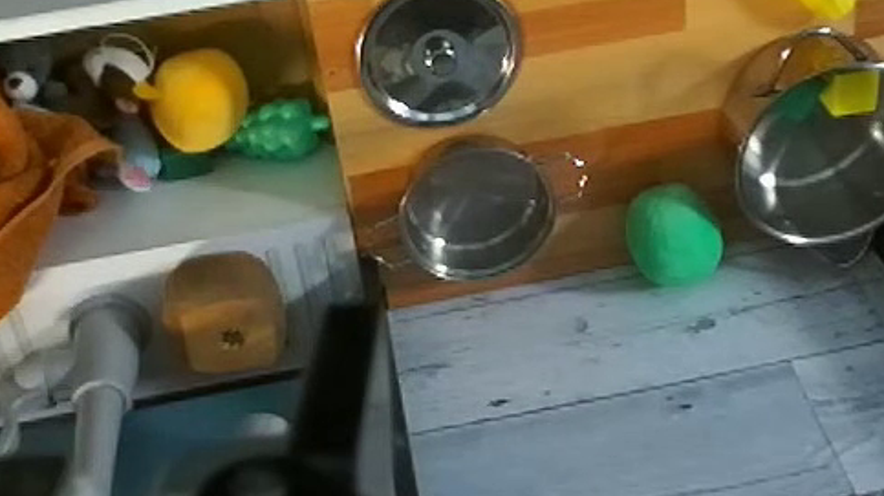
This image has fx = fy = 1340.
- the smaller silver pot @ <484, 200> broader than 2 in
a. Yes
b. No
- a. Yes
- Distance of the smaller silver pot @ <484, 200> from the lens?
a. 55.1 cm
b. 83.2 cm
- b. 83.2 cm
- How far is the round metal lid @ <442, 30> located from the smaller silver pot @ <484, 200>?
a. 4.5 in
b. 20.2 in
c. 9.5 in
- a. 4.5 in
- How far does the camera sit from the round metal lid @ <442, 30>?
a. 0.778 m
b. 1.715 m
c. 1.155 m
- a. 0.778 m
